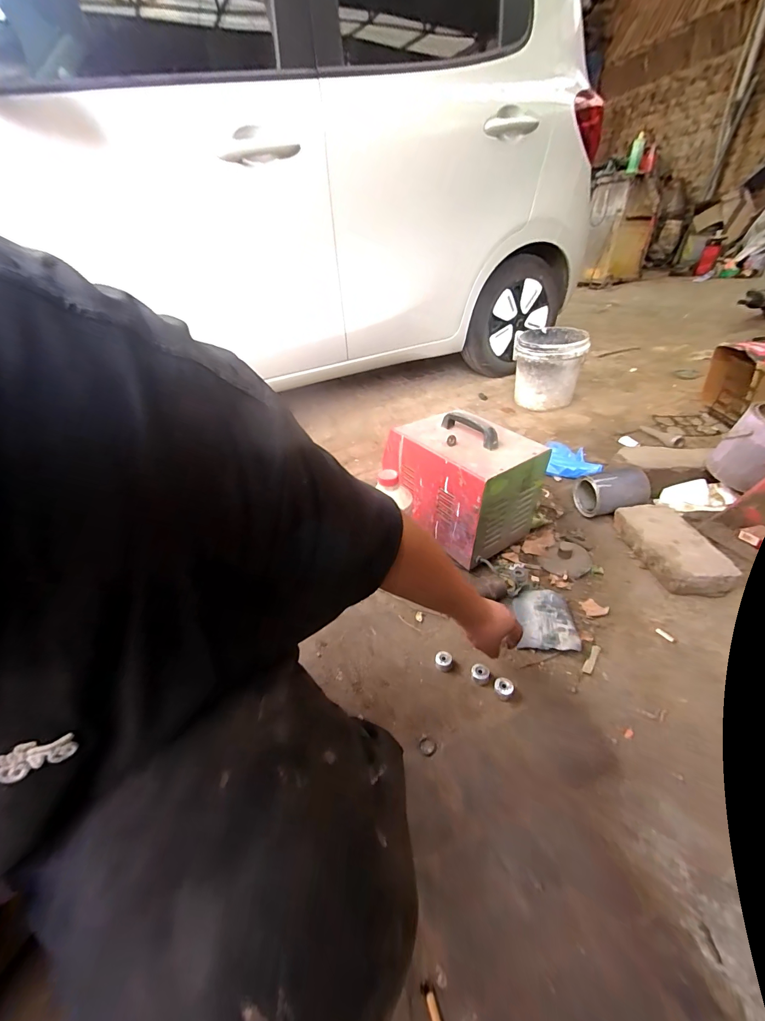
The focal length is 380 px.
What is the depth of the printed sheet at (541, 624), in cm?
73.5
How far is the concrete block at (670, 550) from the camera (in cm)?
80.1
